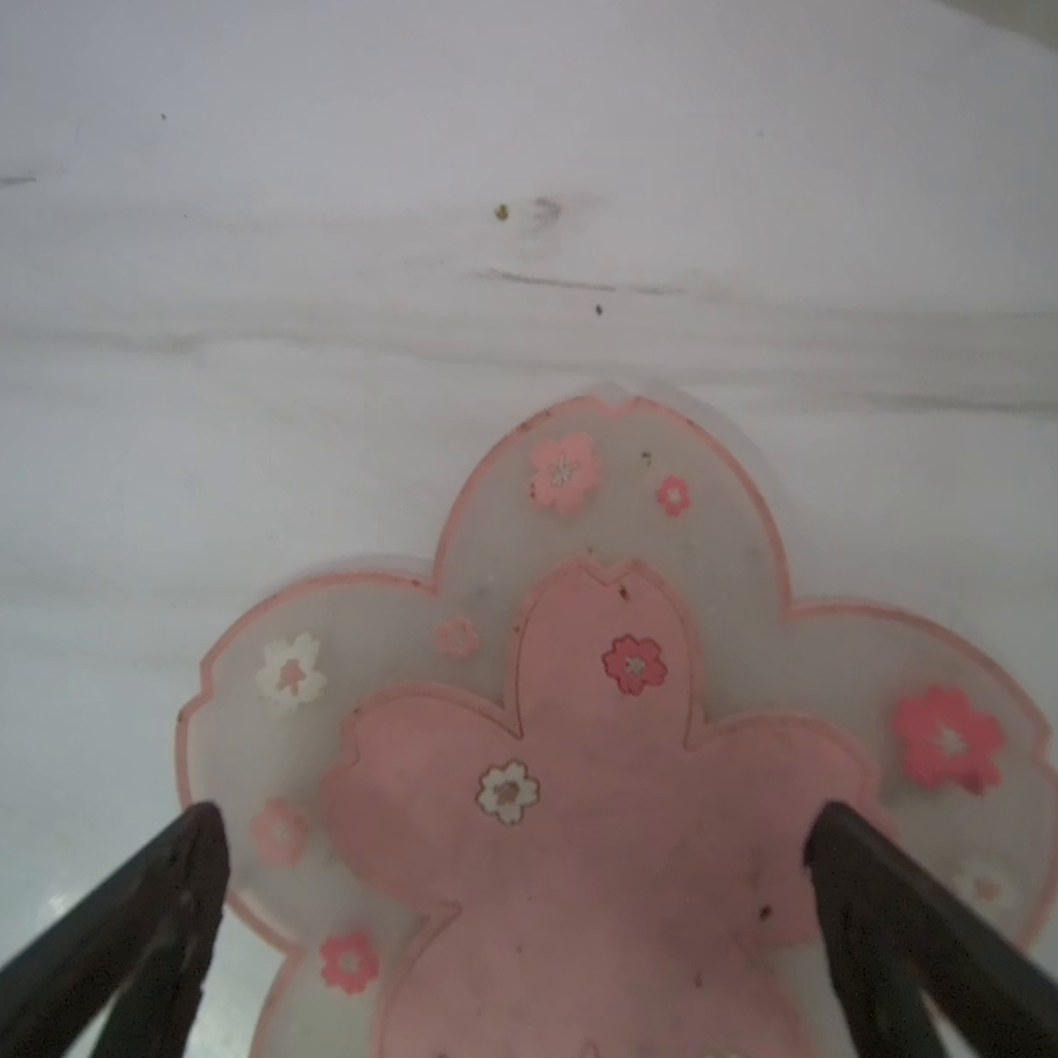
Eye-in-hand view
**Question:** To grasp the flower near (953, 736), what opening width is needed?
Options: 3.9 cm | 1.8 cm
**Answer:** 1.8 cm

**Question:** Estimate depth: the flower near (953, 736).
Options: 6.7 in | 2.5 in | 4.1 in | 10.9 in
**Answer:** 4.1 in

